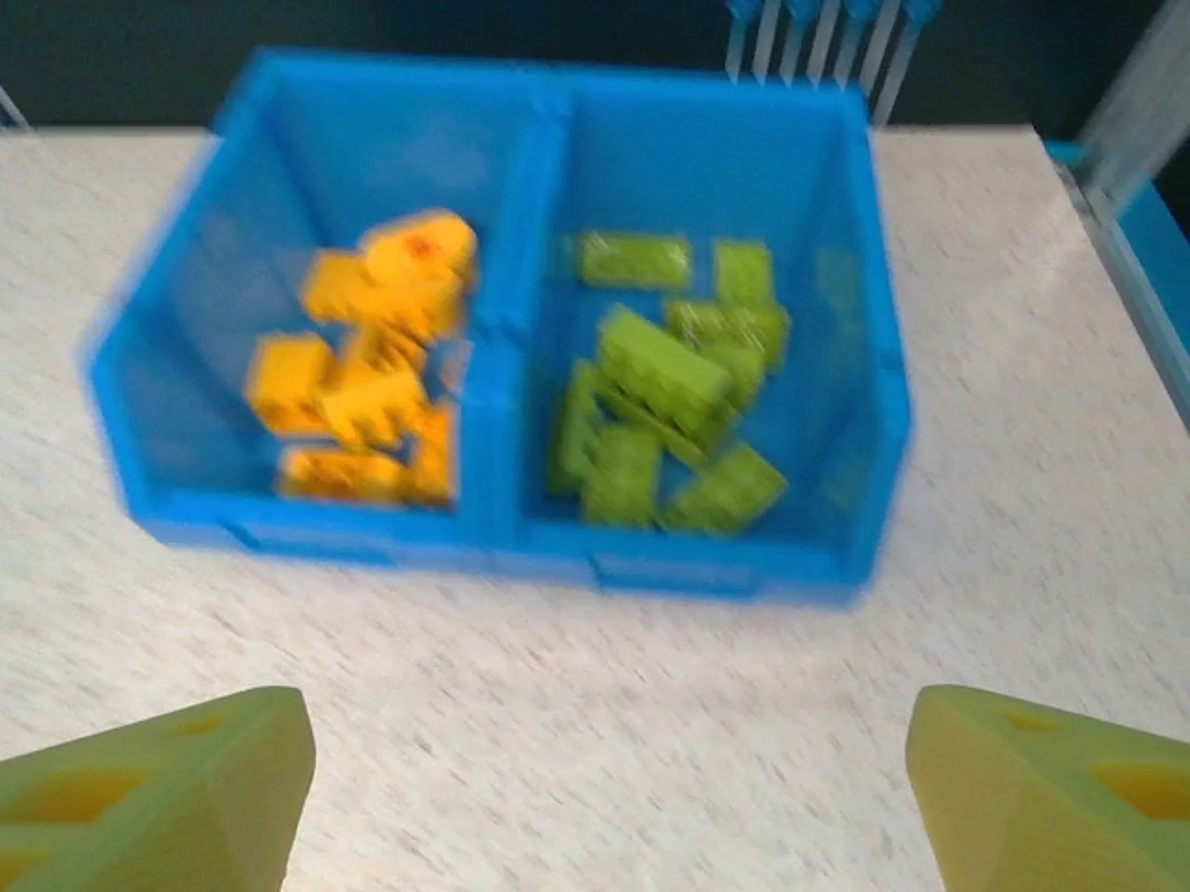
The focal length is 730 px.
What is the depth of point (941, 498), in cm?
36.4
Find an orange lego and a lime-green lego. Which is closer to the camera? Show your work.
Orange lego: at (311, 472), depth ≈ 34.4 cm
Lime-green lego: at (614, 259), depth ≈ 42.8 cm
Compare the depths: 34.4 < 42.8
Closer to the camera: orange lego
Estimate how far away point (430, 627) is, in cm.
32.9
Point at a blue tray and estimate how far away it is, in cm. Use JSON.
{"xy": [341, 144], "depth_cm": 39.4}
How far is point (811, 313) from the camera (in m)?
0.369
